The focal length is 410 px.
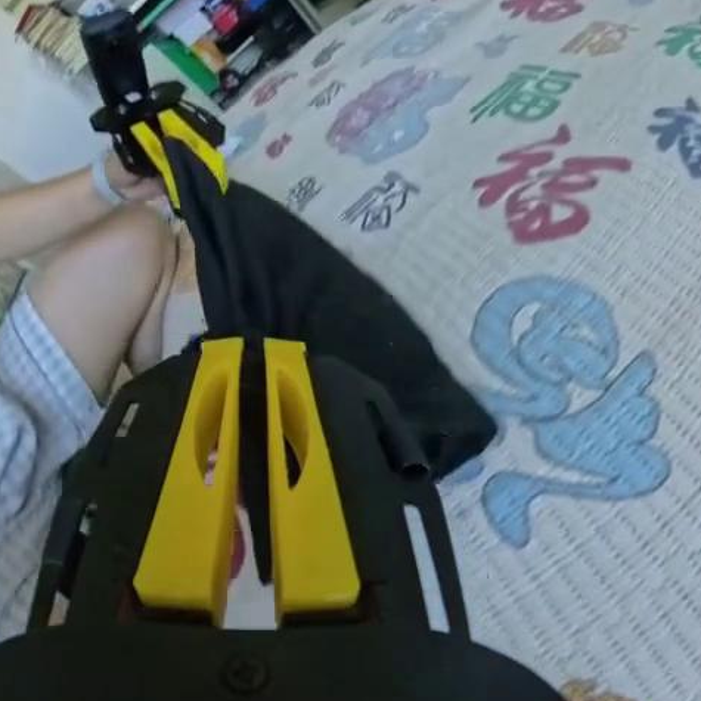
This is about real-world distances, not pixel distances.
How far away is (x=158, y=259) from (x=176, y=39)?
7.252 feet

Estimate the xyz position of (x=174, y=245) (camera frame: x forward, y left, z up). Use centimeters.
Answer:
(58.8, 26.8, 16.6)

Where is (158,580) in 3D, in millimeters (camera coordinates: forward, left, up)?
(55, 29, -37)

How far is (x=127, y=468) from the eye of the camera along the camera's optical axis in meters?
0.071

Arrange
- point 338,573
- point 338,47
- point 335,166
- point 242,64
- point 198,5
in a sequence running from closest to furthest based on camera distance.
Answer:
point 338,573 < point 335,166 < point 338,47 < point 198,5 < point 242,64

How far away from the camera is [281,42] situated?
6.180 ft

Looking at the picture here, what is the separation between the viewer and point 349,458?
0.273ft

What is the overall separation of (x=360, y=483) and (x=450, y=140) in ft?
1.286

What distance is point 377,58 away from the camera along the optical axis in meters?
0.555

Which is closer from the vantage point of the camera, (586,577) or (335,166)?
(586,577)

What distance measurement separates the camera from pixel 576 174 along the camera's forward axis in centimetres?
28.6

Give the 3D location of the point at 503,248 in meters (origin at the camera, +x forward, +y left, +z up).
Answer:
(0.294, -0.114, 0.073)

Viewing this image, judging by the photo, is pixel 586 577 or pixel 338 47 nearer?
pixel 586 577

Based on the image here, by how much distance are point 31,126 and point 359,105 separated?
2.679 meters

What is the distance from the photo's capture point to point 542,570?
0.191 metres

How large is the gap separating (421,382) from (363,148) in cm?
31.7

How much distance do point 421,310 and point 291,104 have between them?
53.0 cm

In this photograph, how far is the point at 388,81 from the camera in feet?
1.640

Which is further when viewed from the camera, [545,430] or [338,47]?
[338,47]

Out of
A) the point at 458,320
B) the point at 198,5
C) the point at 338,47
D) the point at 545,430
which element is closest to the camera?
the point at 545,430

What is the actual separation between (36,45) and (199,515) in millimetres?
2489

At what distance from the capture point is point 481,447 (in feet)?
0.781

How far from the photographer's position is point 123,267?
517 millimetres
